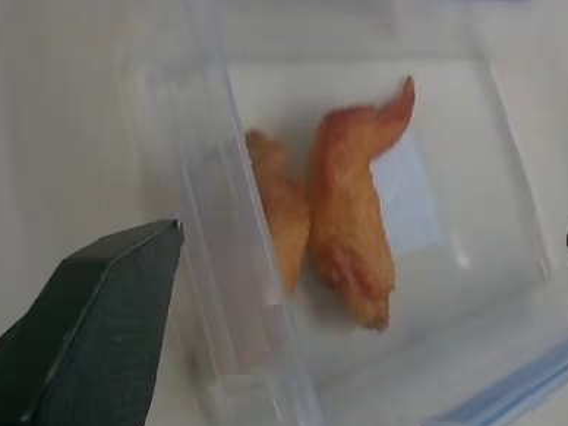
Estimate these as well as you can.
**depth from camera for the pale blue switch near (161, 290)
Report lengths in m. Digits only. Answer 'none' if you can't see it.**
none

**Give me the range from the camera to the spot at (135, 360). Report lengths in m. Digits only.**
0.082

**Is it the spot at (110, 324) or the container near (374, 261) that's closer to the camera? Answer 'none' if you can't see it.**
spot at (110, 324)

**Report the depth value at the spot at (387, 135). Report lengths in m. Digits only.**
0.190

